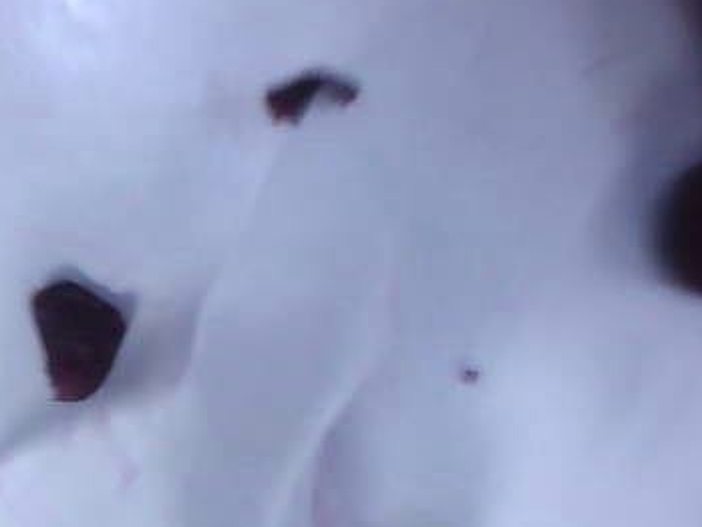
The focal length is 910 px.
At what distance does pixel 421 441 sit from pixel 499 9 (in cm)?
8.9

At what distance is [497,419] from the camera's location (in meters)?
0.20

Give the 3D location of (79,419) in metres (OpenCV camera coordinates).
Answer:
(-0.057, 0.033, 0.187)

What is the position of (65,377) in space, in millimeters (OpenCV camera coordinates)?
(-57, 22, 176)

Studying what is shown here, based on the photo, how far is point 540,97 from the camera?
7.45 inches

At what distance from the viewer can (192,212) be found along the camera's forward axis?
184 mm

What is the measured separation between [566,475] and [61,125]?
0.427ft

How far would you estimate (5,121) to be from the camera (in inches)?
6.93

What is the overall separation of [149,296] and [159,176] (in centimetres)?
2.5

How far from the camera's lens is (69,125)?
0.18 metres

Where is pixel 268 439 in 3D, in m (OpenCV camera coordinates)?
(-0.018, 0.038, 0.194)

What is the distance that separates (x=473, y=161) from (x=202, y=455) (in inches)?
3.29

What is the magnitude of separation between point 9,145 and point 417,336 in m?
0.09

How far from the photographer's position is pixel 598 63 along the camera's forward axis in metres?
0.19

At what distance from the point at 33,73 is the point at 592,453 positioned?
14.1 cm

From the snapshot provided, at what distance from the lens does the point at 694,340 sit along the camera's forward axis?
203 mm

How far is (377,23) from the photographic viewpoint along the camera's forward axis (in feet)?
0.60

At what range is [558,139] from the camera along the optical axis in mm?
191
